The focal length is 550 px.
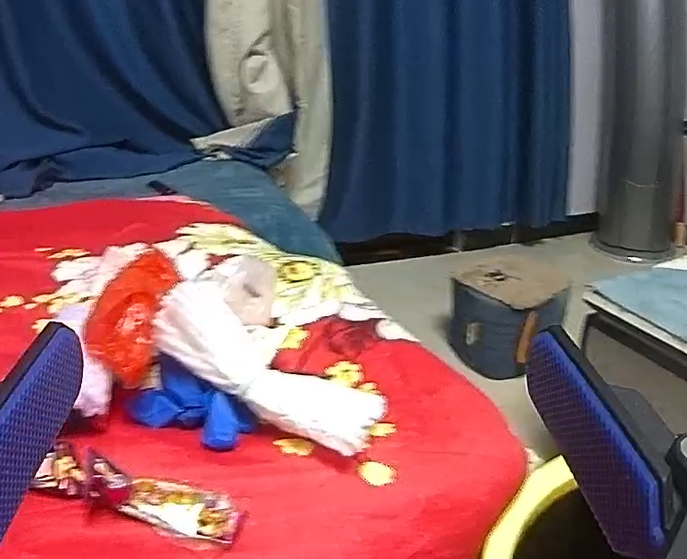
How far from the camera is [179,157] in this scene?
5.403ft

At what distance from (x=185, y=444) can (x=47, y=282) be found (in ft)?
1.013

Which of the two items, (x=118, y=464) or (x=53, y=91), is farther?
(x=53, y=91)

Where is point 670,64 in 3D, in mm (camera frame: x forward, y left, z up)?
(1858, -1387, 817)

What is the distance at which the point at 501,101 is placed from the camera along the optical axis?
2.074 meters

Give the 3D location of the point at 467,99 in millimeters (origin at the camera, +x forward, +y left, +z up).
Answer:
(2021, -492, 687)

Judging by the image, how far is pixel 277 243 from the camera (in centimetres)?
109.2

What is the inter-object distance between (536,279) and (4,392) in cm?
146.6

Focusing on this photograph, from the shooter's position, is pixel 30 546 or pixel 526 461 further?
pixel 526 461

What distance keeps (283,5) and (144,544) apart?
176.2cm

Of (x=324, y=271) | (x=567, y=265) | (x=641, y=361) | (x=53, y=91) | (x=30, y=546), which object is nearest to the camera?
(x=30, y=546)

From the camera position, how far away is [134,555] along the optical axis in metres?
0.218

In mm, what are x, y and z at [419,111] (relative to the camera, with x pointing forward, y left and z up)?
(1991, -295, 628)

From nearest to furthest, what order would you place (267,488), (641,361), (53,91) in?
(267,488) → (641,361) → (53,91)

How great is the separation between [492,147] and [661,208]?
831mm

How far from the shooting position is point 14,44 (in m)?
1.383

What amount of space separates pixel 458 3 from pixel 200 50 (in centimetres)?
100.1

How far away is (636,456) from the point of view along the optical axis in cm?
7.6

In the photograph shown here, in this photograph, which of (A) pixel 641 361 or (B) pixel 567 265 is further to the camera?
(B) pixel 567 265

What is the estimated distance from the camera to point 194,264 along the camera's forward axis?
54.9 cm

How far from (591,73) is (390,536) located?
2.447 metres

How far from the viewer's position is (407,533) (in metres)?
0.259

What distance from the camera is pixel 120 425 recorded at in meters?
0.305
